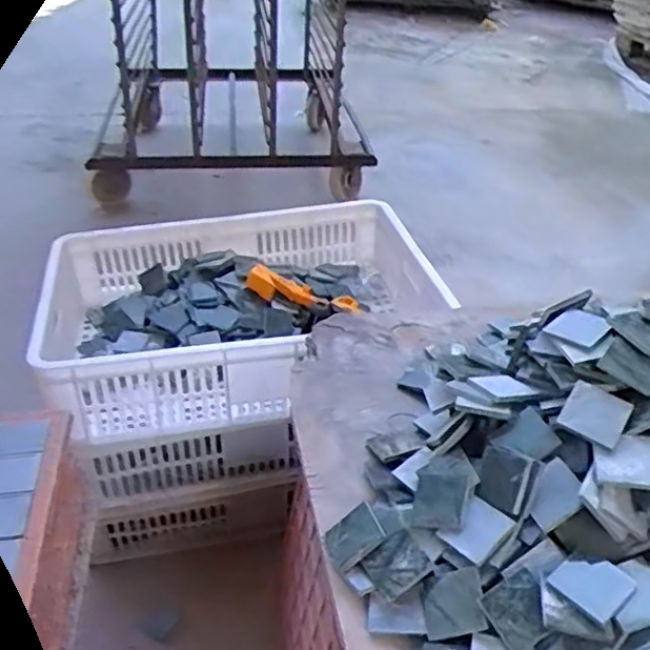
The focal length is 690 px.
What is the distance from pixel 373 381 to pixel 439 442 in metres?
0.164

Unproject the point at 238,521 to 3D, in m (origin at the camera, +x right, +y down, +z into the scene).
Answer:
(-0.150, 0.339, 1.193)

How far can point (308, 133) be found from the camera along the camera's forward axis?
7.552 ft

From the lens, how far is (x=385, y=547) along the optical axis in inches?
23.91

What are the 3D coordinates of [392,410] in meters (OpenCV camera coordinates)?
(0.078, 0.099, 0.797)

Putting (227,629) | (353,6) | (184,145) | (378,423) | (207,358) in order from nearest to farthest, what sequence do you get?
(378,423) → (207,358) → (227,629) → (184,145) → (353,6)

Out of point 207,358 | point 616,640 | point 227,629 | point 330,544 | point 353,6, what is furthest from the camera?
point 353,6

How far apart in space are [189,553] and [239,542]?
0.269 feet

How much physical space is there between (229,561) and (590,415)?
2.321ft

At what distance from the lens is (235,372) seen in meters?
0.953

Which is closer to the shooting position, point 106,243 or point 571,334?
point 571,334

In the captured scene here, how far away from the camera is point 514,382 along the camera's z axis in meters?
0.698

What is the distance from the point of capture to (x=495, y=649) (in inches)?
21.20

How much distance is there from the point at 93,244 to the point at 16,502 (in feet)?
1.915

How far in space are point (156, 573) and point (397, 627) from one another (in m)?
0.634

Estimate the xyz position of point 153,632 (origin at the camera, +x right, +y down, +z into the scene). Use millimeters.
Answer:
(-258, 461, 1034)

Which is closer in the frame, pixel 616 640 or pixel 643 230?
pixel 616 640

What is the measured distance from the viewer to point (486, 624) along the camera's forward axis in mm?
547

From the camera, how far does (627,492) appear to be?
1.898 feet

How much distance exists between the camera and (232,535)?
3.895 ft

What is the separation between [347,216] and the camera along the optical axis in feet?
4.102

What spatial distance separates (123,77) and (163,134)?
1.612ft

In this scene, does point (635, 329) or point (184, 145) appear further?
point (184, 145)
